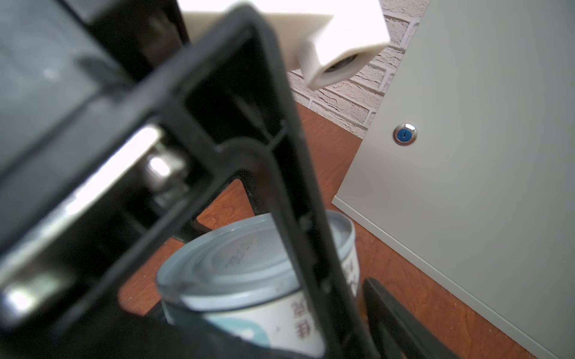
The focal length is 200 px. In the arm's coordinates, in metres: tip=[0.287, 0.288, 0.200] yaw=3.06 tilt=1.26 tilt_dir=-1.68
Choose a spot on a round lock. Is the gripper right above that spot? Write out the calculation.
Round lock: pixel (404, 132)
Where the gripper would land: (257, 350)
Offset right in the image ≈ 0.164 m
Offset up in the image ≈ 0.177 m
Image right, in the arm's axes = (cos(yaw), sin(yaw)) = (cos(3.06), sin(3.06)) = (-0.997, 0.082)
Image up, in the arm's axes = (-sin(yaw), cos(yaw)) = (-0.082, -0.997)
Move = offset right × image right + offset up × image up = 0.164 × (-0.997, 0.082) + 0.177 × (-0.082, -0.997) = (-0.178, -0.163) m
Target = tip + move = (0.287, 0.288) + (-0.178, -0.163) = (0.109, 0.125) m
Length of the move = √((-0.178)² + (-0.163)²) = 0.241 m
Lined up (within 0.02 m)? 0.241 ≥ 0.02, so no
